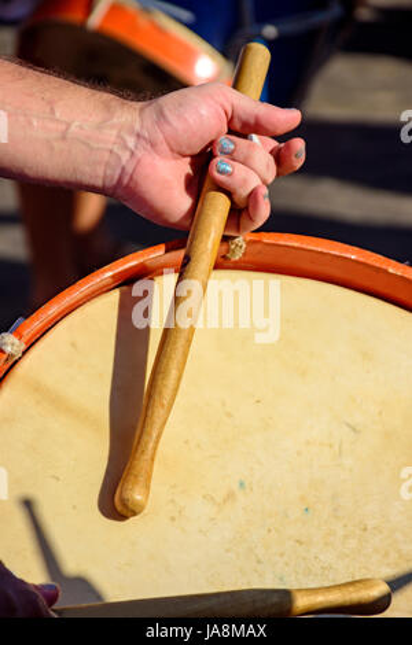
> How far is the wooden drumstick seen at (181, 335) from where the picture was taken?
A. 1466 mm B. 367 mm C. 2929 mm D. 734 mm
D
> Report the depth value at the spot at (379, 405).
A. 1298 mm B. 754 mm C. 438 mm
B
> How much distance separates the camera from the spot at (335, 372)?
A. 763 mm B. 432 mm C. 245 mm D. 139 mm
A
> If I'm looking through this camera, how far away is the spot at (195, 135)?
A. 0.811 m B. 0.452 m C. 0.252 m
A
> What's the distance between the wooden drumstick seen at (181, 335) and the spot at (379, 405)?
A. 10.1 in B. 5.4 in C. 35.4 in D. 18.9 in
B
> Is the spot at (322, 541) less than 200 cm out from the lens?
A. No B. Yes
B
